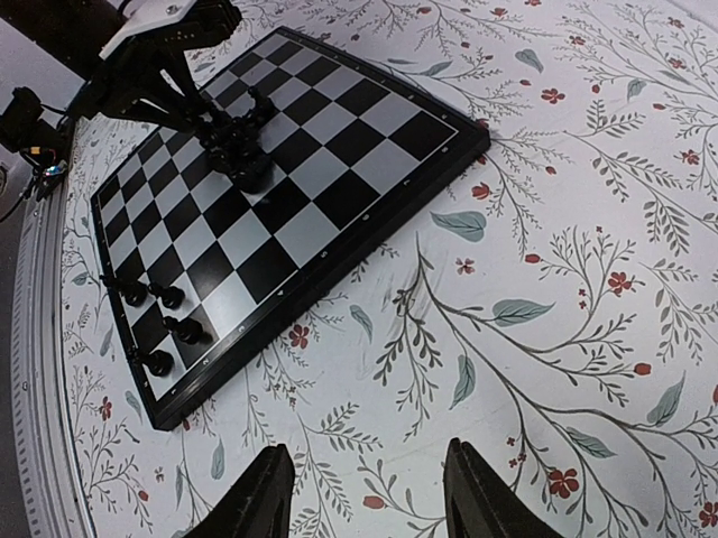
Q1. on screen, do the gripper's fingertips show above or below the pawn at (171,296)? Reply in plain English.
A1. The gripper's fingertips appear below the pawn at (171,296) in the camera image.

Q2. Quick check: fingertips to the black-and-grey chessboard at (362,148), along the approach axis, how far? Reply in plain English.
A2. The black-and-grey chessboard at (362,148): 18.5 cm.

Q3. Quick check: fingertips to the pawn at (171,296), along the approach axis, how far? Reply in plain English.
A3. The pawn at (171,296): 14.0 cm.

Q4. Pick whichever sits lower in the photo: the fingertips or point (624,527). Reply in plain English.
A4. In the photo, point (624,527) appears lower than the fingertips.

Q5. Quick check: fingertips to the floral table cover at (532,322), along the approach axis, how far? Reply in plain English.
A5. The floral table cover at (532,322): 8.9 cm.

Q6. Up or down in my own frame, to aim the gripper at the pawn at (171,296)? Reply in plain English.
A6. Go down.

